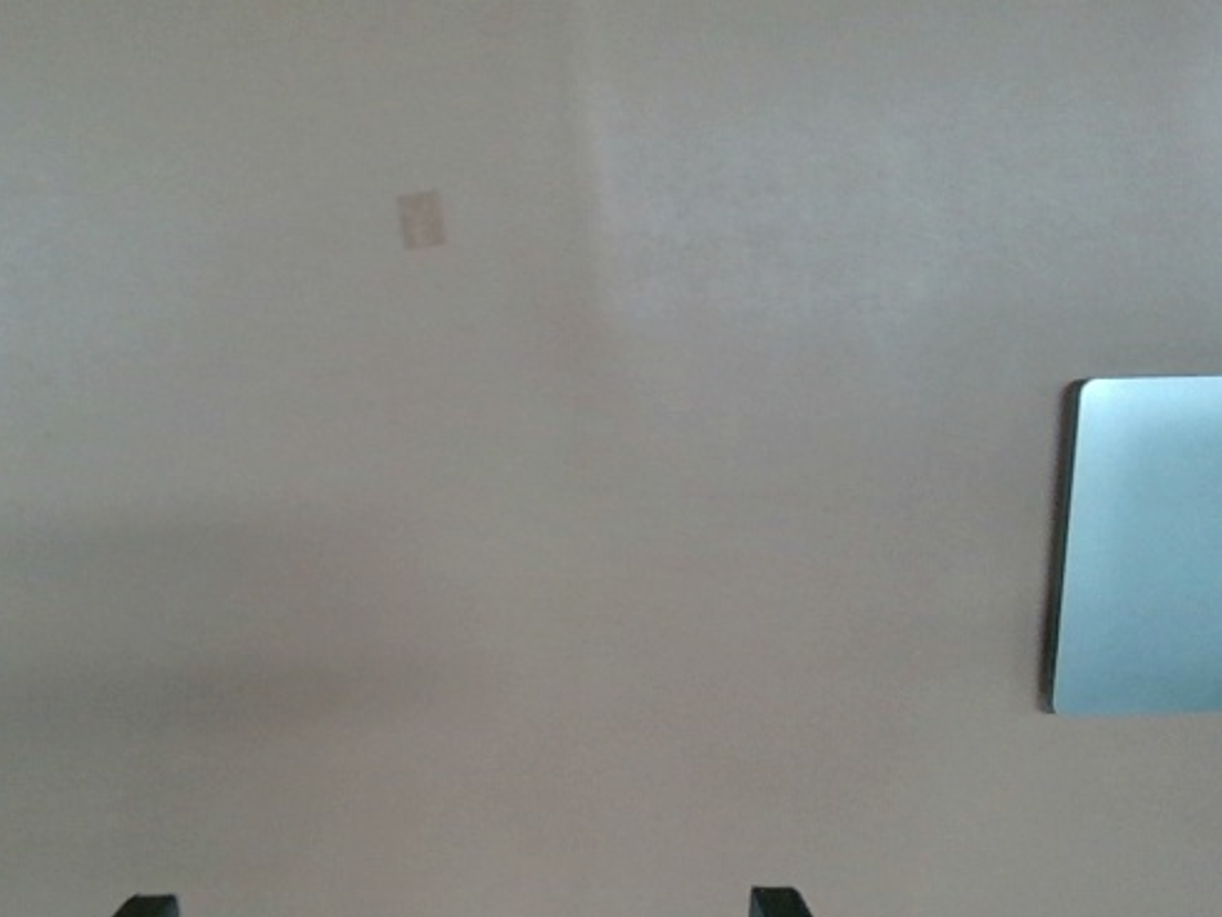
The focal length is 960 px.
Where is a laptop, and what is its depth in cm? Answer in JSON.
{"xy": [1181, 610], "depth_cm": 58.8}
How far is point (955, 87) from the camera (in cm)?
52.8
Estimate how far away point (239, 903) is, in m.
0.622
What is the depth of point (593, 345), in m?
0.554
